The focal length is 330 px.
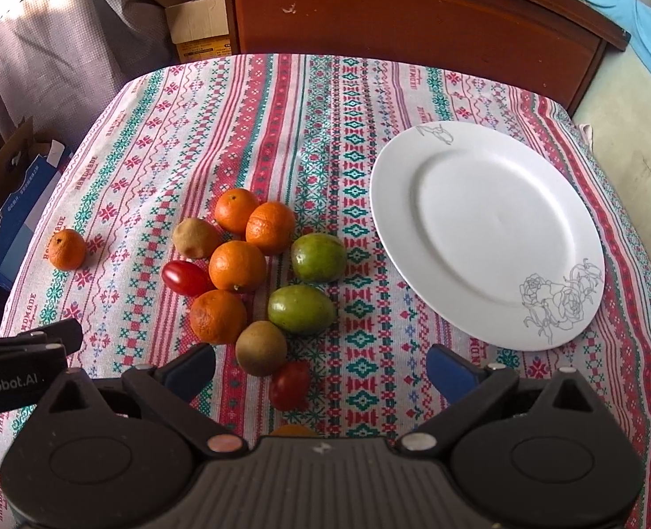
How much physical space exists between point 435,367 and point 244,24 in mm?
373

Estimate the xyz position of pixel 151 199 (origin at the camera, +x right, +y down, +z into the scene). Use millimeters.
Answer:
(-131, -49, 221)

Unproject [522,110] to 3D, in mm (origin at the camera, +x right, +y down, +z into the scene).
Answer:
(235, -185, 311)

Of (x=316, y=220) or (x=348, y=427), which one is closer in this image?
(x=348, y=427)

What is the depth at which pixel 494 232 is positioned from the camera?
217 mm

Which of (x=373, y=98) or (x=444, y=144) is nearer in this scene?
(x=444, y=144)

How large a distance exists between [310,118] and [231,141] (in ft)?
0.233

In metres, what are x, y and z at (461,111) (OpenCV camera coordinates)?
(0.140, -0.158, 0.294)

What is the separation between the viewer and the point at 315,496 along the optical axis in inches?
1.68

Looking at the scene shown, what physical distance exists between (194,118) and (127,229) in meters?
0.133

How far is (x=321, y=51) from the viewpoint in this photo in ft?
1.033

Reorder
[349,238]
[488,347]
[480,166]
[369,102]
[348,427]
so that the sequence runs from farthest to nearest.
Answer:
[369,102]
[480,166]
[349,238]
[488,347]
[348,427]

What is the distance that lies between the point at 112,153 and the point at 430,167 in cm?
28.3

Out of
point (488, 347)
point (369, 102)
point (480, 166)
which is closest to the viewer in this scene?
point (488, 347)

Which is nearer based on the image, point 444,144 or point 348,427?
point 348,427

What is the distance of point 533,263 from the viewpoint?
0.674 feet

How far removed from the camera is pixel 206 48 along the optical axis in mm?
427

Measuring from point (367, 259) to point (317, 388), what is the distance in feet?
0.274

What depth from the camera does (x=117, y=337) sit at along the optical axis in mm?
171

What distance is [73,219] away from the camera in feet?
0.695

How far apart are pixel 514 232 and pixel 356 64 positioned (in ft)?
0.754

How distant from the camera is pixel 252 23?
286mm

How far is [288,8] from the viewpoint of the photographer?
10.64 inches
